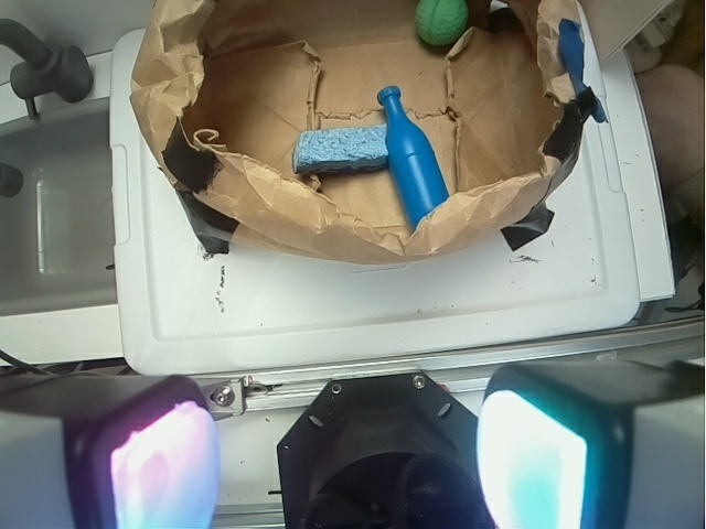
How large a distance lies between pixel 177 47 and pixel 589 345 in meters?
0.346

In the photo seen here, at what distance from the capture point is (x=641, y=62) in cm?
28.8

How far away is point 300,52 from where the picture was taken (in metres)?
0.279

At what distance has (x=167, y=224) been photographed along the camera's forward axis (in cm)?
29.1

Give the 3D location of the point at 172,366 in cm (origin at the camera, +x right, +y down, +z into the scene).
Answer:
(-12.8, 7.6, 28.3)

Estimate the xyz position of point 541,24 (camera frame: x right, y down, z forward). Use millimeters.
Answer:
(114, -137, 188)

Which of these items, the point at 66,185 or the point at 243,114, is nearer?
the point at 243,114

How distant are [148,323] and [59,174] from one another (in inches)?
9.22

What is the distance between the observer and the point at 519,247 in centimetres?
27.6

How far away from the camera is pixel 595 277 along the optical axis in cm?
27.2

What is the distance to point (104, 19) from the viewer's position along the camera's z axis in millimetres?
286

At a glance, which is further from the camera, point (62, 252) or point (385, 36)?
point (62, 252)

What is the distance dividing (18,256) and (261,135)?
0.994ft

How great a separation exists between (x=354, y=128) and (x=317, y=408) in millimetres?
205

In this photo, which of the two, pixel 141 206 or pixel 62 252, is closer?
pixel 141 206

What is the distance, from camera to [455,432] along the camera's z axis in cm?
25.4

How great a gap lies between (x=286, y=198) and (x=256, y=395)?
0.585 ft

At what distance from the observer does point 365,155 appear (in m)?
0.257

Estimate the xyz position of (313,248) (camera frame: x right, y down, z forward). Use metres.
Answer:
(-0.010, -0.010, 0.173)

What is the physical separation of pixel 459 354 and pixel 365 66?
0.786 ft

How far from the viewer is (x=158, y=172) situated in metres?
0.294
